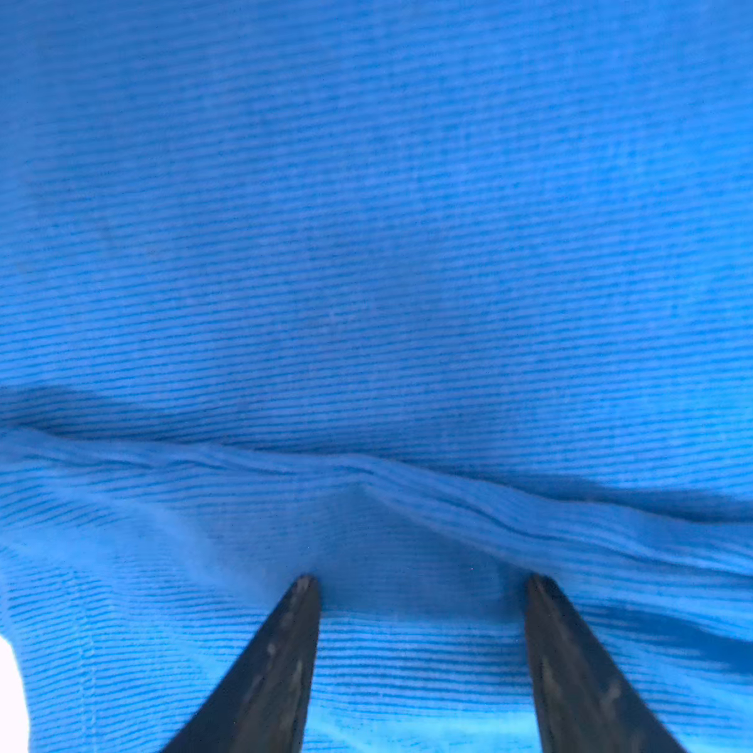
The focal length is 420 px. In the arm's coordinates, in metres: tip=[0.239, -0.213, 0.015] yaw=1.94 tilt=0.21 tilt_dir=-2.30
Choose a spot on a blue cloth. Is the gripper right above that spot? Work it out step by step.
Blue cloth: at (633, 257)
Where the gripper would land: (420, 608)
Offset right in the image ≈ 0.035 m
Offset up in the image ≈ 0.072 m
Image right, in the arm's axes = (cos(yaw), sin(yaw)) = (cos(1.94), sin(1.94)) = (-0.361, 0.933)
Image up, in the arm's axes = (-sin(yaw), cos(yaw)) = (-0.933, -0.361)
Move = offset right × image right + offset up × image up = 0.035 × (-0.361, 0.933) + 0.072 × (-0.933, -0.361) = (-0.080, 0.007) m
New position = tip + move = (0.239, -0.213) + (-0.080, 0.007) = (0.159, -0.206) m
Distance to move = √((-0.080)² + 0.007²) = 0.080 m
Lined up (within 0.02 m)? 0.080 ≥ 0.02, so no
